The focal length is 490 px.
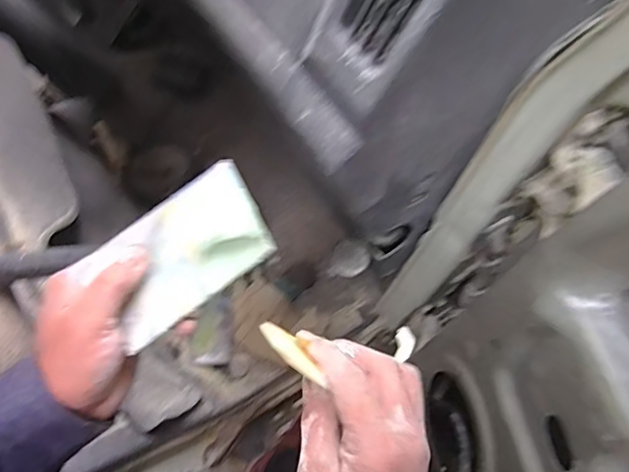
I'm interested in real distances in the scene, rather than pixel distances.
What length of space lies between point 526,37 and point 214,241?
0.27 m

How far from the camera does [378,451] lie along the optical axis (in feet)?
0.97

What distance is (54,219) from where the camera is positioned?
0.69 m

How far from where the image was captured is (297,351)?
33.2 cm

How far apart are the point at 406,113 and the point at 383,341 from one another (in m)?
0.70

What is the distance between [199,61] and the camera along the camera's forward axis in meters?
1.08

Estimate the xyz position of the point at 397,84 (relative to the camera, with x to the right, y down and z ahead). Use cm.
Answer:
(5.1, -9.8, 34.8)

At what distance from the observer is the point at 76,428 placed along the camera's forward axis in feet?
1.02

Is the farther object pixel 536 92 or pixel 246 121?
pixel 246 121

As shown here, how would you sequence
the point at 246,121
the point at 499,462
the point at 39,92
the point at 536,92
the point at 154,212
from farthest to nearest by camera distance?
1. the point at 246,121
2. the point at 39,92
3. the point at 499,462
4. the point at 536,92
5. the point at 154,212

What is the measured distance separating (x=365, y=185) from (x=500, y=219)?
226mm

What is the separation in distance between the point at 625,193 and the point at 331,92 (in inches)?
8.37

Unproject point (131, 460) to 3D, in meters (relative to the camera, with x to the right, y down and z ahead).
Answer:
(-0.258, 0.315, 0.632)

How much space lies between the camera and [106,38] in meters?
1.08

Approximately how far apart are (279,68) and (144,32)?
0.82 m

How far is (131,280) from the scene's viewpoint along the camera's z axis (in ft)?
1.04

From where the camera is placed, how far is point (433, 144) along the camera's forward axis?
46.9 cm

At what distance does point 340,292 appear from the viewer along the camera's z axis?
36.70 inches

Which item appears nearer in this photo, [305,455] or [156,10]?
[305,455]

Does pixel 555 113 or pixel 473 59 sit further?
pixel 555 113

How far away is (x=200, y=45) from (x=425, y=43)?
86.8cm

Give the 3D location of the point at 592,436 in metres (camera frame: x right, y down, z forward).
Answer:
(0.208, 0.156, 0.406)

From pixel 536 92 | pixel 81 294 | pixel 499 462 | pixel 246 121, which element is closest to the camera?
pixel 81 294
